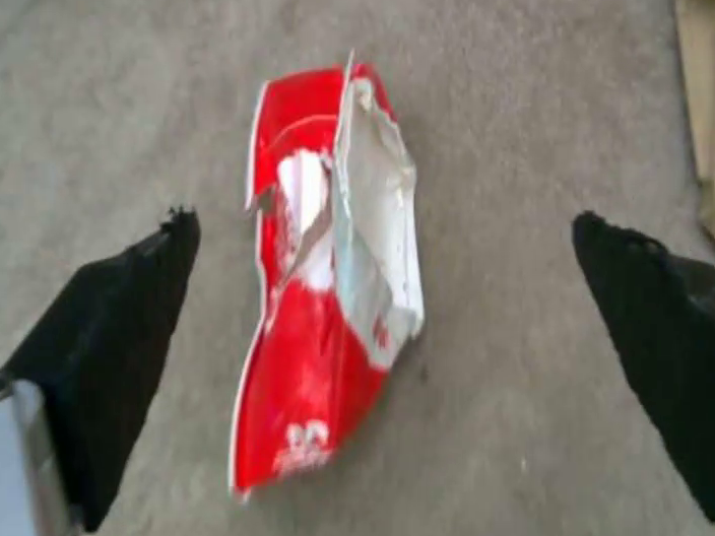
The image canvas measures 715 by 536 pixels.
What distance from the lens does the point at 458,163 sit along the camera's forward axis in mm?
270

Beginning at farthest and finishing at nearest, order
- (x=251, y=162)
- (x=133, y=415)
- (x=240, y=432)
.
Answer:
(x=251, y=162) → (x=240, y=432) → (x=133, y=415)

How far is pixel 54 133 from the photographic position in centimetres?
31.3

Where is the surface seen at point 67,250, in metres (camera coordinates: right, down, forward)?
(-0.173, -0.008, 0.289)

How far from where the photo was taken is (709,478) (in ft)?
0.284

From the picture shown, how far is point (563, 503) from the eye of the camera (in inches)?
8.73

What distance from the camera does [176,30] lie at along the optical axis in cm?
32.1

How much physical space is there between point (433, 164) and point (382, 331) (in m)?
0.092

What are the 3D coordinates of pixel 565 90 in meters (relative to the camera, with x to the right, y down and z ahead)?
(0.116, -0.075, 0.273)

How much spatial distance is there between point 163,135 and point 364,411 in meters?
0.190

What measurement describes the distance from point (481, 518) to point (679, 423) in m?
0.146

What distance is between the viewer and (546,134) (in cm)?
26.8

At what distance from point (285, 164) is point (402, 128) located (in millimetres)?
81

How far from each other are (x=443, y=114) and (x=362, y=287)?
0.380ft

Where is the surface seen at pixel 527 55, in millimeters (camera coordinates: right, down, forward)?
(98, -93, 282)

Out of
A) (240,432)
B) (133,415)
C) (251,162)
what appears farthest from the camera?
(251,162)

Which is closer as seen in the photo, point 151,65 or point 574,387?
point 574,387

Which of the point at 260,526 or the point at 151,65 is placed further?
the point at 151,65

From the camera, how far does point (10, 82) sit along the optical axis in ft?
1.080

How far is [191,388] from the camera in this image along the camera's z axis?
258mm

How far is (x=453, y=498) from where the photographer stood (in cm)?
22.8

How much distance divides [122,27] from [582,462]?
0.340 metres
